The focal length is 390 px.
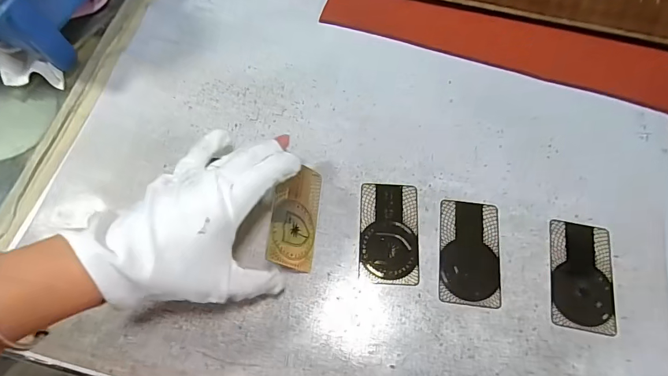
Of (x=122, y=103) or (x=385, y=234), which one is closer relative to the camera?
(x=385, y=234)

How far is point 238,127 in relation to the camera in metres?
0.367

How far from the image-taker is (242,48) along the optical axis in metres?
0.400

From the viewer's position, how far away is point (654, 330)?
29.9cm

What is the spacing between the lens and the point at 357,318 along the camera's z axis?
0.301 m

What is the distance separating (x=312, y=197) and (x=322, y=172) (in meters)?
0.029

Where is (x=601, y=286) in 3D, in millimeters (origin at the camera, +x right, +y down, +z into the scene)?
(214, 79, 313)

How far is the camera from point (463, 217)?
1.095 ft

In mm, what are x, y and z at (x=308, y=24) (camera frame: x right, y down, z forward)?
(-27, -173, 415)

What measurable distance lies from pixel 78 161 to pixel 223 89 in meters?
0.146

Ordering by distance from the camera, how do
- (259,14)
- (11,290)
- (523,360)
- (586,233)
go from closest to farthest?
(11,290), (523,360), (586,233), (259,14)

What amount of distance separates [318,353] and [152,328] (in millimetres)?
127

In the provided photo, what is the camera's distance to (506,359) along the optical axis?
0.290 meters

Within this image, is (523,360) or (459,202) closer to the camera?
(523,360)

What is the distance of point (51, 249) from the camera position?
229mm

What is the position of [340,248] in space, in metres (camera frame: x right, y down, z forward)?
(0.005, 0.050, 0.323)

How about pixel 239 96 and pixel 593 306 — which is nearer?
pixel 593 306

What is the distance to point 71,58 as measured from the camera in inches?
15.48

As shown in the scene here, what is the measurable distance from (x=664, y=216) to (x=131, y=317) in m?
0.445

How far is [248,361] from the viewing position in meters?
0.289

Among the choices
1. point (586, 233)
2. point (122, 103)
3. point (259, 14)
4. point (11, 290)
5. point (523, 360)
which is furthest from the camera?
point (259, 14)

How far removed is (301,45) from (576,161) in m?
0.286

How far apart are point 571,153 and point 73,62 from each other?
1.614 ft
